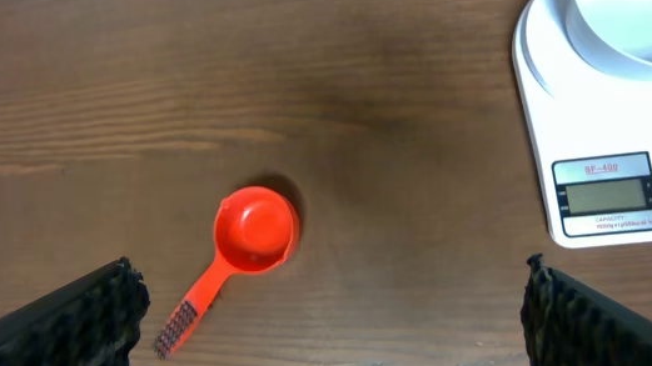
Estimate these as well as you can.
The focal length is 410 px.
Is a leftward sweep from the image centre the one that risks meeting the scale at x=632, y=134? No.
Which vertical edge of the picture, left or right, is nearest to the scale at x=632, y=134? Right.
